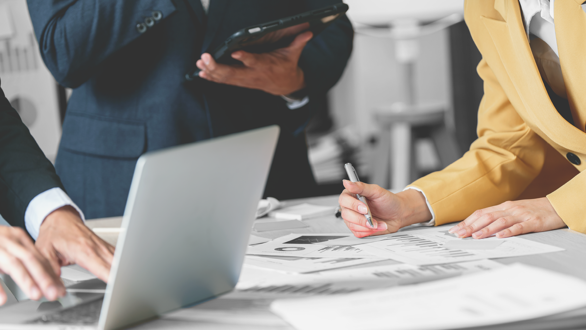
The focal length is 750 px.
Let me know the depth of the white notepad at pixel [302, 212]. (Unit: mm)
approx. 1309 millimetres
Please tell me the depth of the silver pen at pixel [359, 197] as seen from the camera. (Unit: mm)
approx. 1113 millimetres
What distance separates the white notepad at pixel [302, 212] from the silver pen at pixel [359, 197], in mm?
approx. 214 millimetres
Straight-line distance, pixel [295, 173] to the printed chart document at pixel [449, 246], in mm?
approx. 689 millimetres
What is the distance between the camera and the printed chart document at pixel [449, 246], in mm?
approx. 998 millimetres
